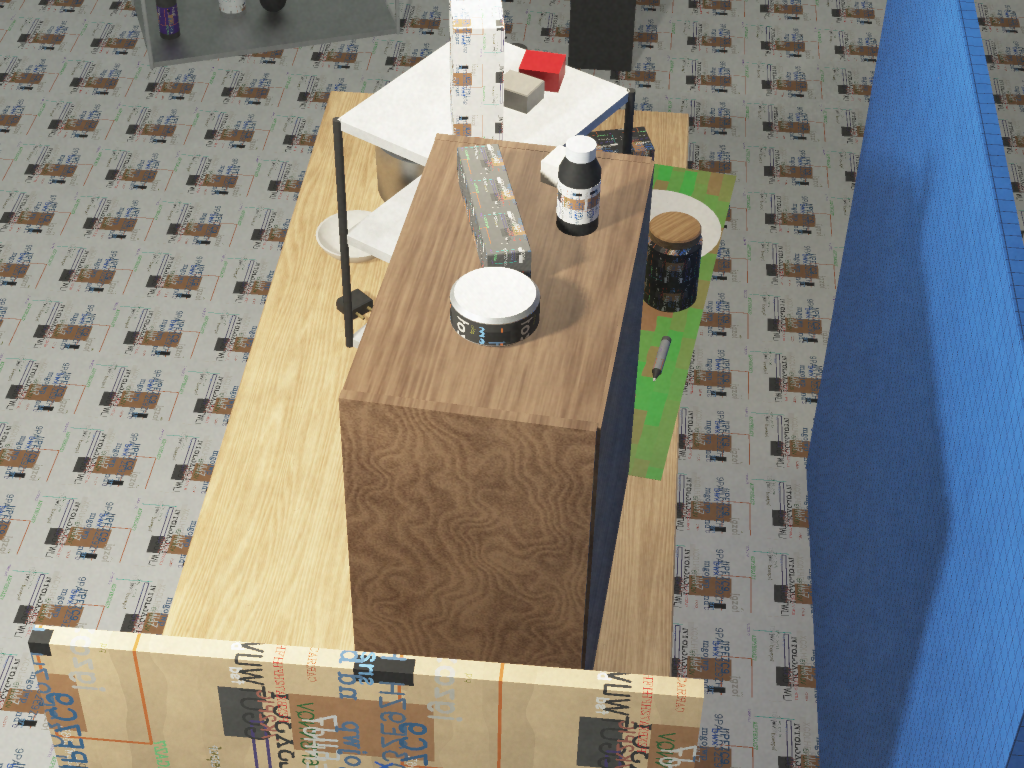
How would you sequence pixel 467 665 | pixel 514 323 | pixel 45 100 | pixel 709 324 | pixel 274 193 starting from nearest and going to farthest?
pixel 467 665
pixel 514 323
pixel 709 324
pixel 274 193
pixel 45 100

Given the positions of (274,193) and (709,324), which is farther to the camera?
(274,193)

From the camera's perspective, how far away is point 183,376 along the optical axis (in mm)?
3470

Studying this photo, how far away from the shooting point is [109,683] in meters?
1.60

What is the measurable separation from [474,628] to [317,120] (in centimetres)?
253.5

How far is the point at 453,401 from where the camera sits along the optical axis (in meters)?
1.62

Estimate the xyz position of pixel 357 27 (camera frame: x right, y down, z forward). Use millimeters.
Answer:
(-382, -882, 4435)

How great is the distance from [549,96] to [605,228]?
428 mm

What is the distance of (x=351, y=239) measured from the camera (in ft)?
7.42

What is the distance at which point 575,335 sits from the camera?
169.2 cm

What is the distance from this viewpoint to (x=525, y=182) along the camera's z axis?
6.159 ft

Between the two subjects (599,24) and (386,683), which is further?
(599,24)

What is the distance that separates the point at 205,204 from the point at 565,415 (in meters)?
2.43

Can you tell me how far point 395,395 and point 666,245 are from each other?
2.733ft

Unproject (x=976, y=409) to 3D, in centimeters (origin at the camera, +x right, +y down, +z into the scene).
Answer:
(46.5, 2.6, 179.4)

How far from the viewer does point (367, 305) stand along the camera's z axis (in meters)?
2.43

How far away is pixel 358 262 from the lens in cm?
249.9

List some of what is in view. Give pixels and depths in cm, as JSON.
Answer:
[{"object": "plug", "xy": [358, 304], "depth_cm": 241.8}, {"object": "jar", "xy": [673, 262], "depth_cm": 238.4}]
